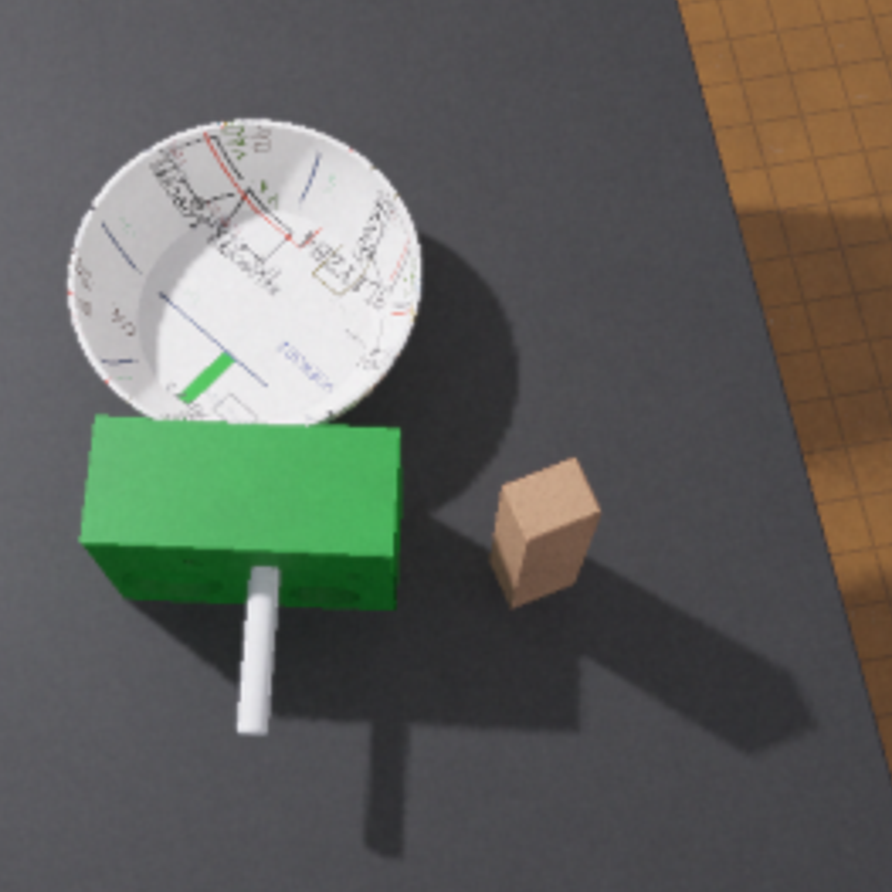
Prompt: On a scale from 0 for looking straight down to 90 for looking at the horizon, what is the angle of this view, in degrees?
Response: 21°

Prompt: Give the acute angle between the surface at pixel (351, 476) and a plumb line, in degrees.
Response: 90°

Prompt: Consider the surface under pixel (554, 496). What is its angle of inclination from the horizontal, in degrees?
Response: 0°

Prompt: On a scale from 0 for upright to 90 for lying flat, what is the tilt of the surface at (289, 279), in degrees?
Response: 90°

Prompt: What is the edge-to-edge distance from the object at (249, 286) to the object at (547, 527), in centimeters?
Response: 7 centimetres

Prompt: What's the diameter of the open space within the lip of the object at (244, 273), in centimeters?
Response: 13 centimetres

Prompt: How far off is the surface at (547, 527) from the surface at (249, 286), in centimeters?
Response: 19 centimetres

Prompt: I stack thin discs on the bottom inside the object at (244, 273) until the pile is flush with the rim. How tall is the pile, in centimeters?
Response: 4 centimetres

